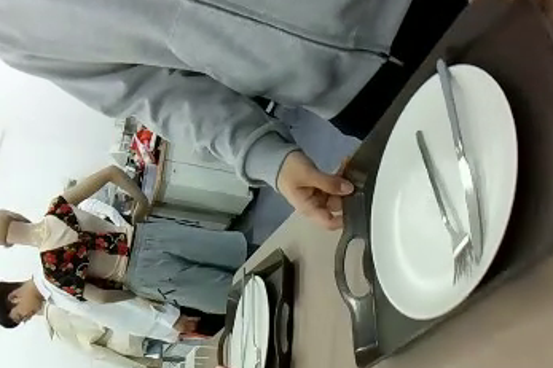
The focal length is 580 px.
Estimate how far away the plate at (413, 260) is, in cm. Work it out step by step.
Actual size ≈ 25.4 cm
Edges: (413, 318), (475, 68)
Size in pixels = √((475 - 413)² + (318 - 68)²) = 258 px
Distance = focal length × actual size / size in pixels = 580 × 25.4 / 258 = 57.1 cm
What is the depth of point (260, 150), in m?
0.770
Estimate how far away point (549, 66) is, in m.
0.456
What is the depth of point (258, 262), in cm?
112.2
